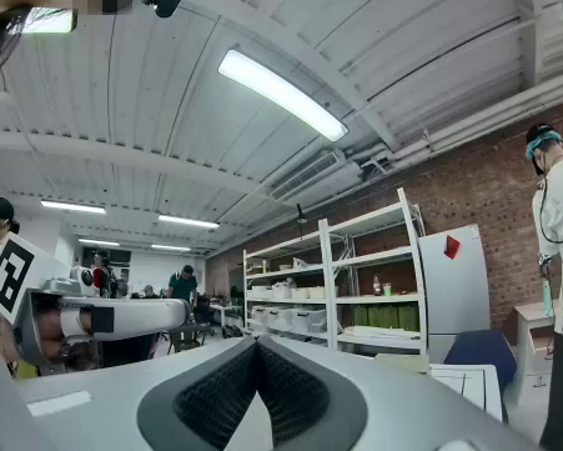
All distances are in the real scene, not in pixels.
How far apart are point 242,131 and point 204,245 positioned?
429.3cm

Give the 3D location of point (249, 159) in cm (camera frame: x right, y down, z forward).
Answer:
(-42.5, -90.4, 248.5)

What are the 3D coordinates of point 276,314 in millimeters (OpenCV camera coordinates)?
(-50, 1223, 2449)

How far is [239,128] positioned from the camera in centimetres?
194.9

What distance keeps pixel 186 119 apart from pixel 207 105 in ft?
0.956

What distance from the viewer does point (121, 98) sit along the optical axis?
1.239m

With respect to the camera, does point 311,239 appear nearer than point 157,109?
No

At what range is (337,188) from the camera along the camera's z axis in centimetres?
275.5

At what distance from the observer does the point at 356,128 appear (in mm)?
2072

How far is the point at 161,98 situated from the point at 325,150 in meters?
1.673

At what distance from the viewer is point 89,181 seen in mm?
2156

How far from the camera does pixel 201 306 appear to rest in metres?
4.424

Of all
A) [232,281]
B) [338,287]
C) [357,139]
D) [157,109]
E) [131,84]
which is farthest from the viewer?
[232,281]

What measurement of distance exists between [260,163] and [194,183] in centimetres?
113.7

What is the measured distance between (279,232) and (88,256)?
19.720 feet

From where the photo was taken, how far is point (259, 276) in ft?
10.448

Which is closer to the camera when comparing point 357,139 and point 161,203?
point 357,139

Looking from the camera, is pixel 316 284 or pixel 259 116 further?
pixel 316 284

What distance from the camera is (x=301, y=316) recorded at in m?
2.182

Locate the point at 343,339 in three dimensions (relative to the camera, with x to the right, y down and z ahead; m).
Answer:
(0.708, 1.214, 1.828)

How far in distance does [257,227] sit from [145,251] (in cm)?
370.8

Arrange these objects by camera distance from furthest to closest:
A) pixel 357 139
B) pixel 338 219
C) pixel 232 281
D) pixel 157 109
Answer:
1. pixel 232 281
2. pixel 338 219
3. pixel 357 139
4. pixel 157 109

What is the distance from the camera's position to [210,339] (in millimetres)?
3661
